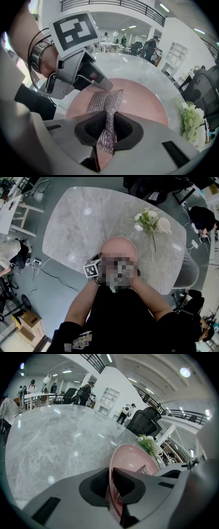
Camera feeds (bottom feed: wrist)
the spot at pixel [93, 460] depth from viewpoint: 12 centimetres
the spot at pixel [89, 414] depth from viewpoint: 32 centimetres
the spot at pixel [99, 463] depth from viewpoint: 12 centimetres
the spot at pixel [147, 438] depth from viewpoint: 37 centimetres
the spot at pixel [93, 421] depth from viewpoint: 27 centimetres
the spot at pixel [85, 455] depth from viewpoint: 11 centimetres
